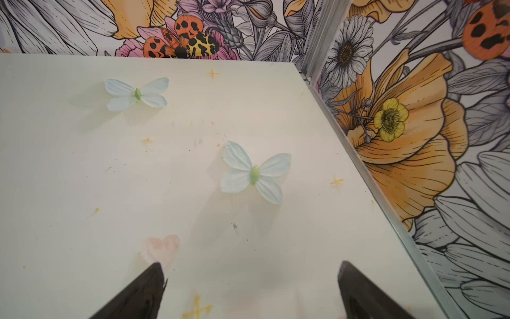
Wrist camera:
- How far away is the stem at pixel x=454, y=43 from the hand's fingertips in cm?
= 33.4
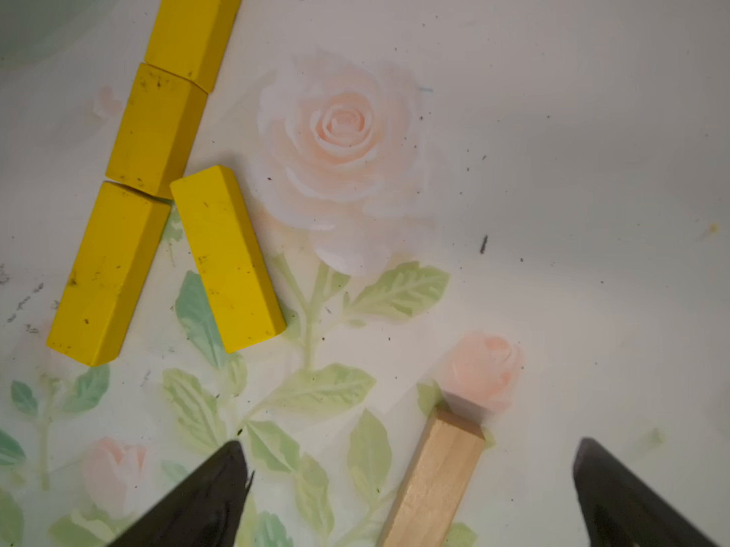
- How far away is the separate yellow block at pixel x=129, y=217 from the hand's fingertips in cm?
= 18.6
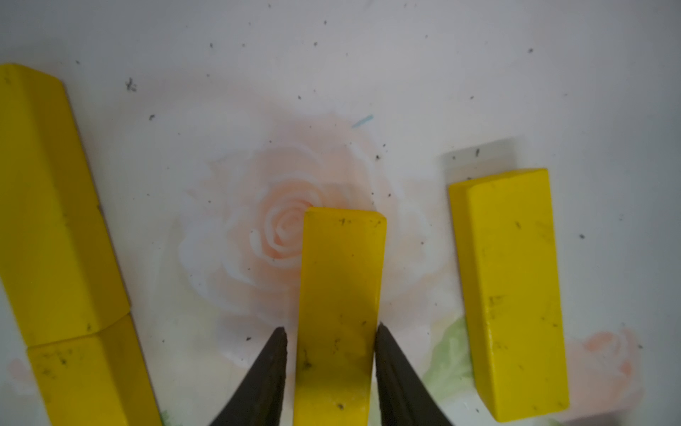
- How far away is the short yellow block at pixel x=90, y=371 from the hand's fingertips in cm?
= 9.4
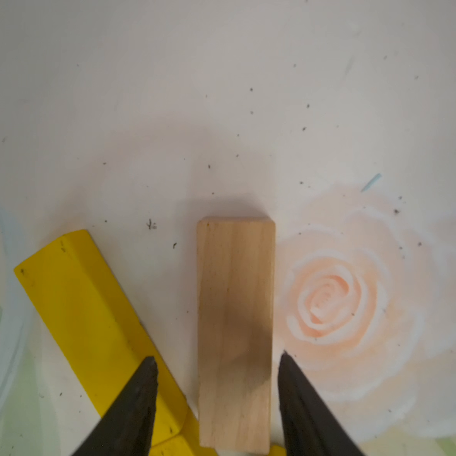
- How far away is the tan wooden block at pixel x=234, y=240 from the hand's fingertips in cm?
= 4.5
